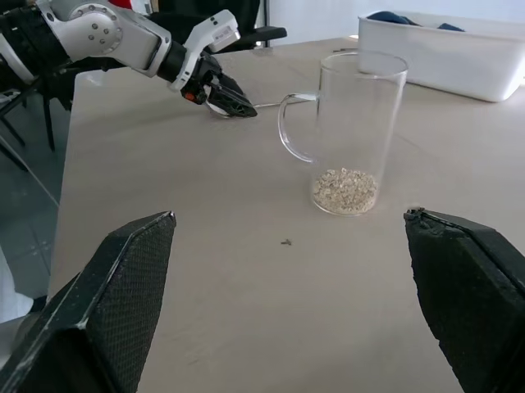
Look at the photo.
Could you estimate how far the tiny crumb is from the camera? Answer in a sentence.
The scene depth at the tiny crumb is 24.1 cm.

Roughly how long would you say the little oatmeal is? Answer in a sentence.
Taking its longest dimension, the little oatmeal measures about 5.2 cm.

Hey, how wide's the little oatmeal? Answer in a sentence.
The little oatmeal is roughly 3.7 cm across.

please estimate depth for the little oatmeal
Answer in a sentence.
The camera is separated from the little oatmeal by 26.3 cm.

